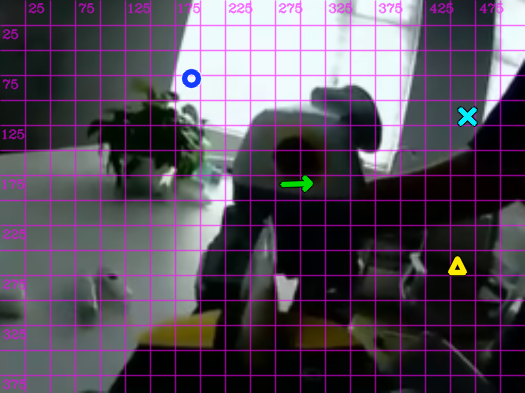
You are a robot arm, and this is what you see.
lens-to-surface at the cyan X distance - 2.17 m
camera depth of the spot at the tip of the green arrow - 0.18 m
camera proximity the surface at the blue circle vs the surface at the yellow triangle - the surface at the yellow triangle
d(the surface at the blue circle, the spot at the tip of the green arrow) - 2.58 m
